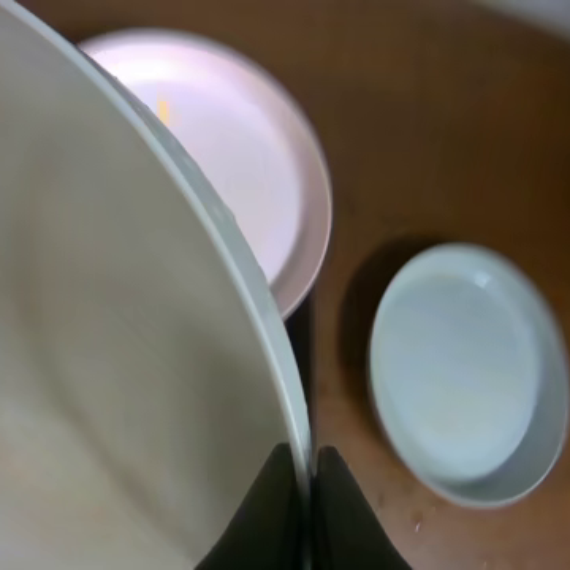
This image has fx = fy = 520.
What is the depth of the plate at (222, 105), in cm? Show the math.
Physical size ≈ 17.2 cm
Edges: (154, 31), (323, 254)
Size in pixels = sqrt((323 - 154)^2 + (254 - 31)^2) = 280 px
Depth = focal length * physical size / size in pixels = 520 * 17.2 / 280 = 31.9 cm
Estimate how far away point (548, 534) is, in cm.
38.2
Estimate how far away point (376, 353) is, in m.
0.346
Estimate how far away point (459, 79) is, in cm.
48.5
